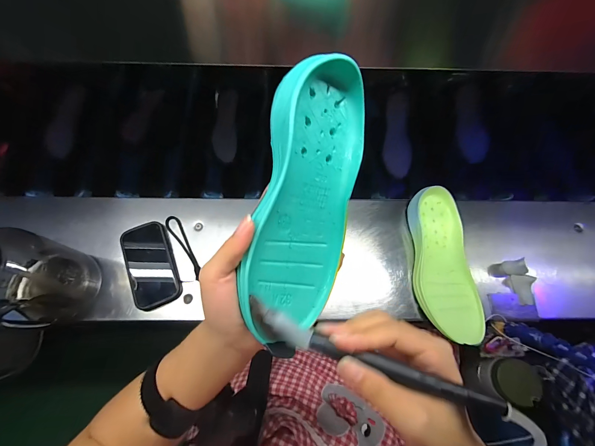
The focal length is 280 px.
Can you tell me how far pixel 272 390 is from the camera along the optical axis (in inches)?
15.42

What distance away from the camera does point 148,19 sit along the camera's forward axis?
22.03 inches

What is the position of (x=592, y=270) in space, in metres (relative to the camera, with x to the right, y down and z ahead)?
(0.586, 0.095, 0.559)

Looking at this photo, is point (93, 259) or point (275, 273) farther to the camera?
point (93, 259)

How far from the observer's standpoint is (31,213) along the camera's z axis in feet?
1.875

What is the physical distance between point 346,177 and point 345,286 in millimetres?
327

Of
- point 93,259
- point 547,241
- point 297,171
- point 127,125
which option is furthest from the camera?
point 127,125

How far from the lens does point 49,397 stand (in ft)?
3.741

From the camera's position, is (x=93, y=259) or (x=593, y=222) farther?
(x=593, y=222)

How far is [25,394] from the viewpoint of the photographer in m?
1.092

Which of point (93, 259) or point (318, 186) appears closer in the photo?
point (318, 186)

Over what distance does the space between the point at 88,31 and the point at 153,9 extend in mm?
127

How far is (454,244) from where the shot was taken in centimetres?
52.7

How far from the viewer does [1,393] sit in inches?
41.51

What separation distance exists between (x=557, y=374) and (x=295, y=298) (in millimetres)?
820

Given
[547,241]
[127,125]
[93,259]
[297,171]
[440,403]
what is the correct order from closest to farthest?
1. [440,403]
2. [297,171]
3. [93,259]
4. [547,241]
5. [127,125]

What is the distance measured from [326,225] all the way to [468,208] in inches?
18.14

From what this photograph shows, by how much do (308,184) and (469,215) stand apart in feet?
1.580

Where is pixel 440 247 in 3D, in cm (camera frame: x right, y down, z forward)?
(26.9, 4.7, 53.2)

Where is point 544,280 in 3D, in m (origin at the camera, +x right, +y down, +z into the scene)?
(0.475, 0.110, 0.542)

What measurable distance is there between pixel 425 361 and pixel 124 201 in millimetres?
623

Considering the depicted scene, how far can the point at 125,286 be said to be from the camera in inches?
19.79

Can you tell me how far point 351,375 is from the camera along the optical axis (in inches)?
7.14
